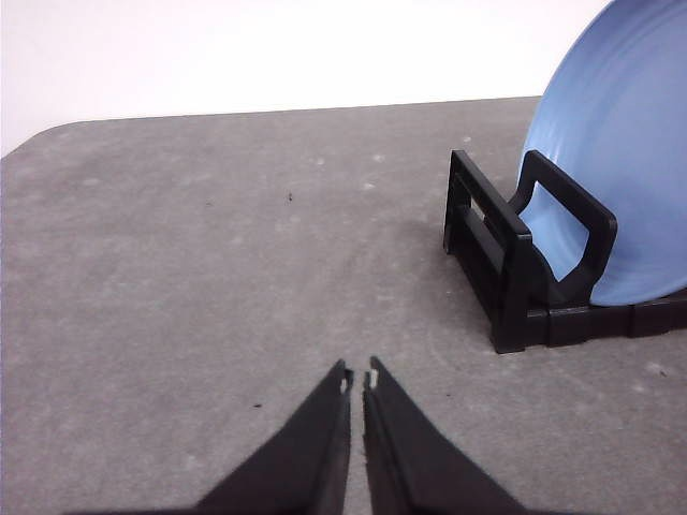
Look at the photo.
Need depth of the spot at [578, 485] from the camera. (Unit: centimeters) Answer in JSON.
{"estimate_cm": 21.5}
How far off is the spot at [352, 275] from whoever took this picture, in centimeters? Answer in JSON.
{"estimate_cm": 35.7}
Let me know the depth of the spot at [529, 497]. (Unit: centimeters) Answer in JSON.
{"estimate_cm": 21.2}
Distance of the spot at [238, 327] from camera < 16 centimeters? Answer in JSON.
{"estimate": false}
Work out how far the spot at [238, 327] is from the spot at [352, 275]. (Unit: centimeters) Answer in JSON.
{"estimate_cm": 9.1}
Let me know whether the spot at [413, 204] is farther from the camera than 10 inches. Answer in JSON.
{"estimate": true}
